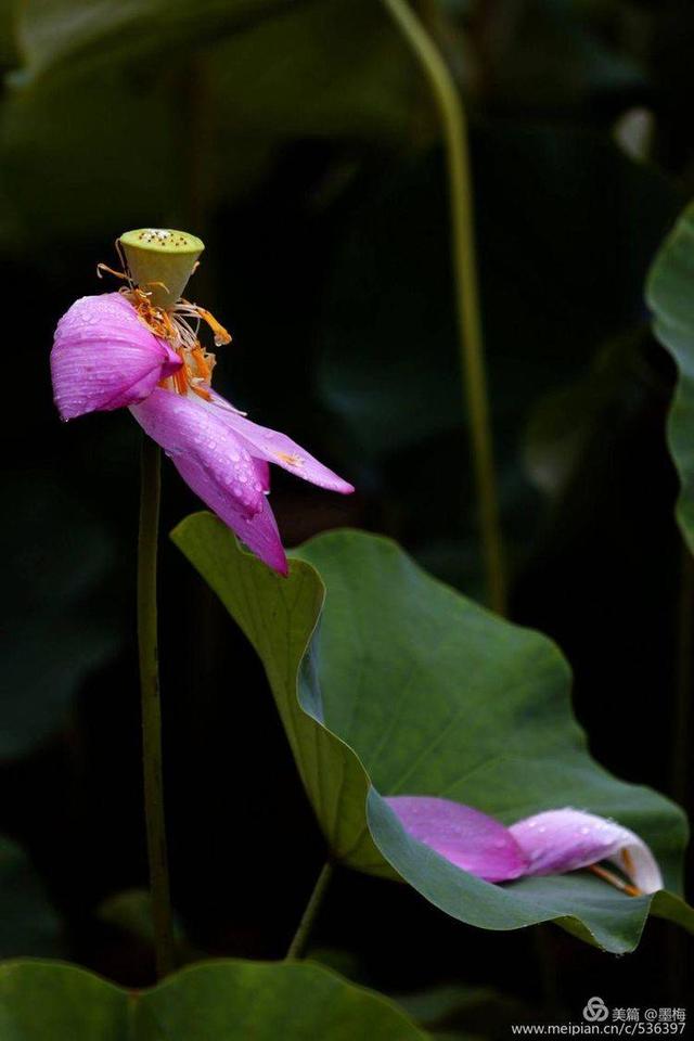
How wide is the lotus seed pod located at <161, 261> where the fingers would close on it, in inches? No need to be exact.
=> 1 inch.
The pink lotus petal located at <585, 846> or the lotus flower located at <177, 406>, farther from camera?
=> The pink lotus petal.
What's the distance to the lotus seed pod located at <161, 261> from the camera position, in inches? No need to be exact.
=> 28 inches.
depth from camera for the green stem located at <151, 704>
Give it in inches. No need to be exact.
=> 29 inches.
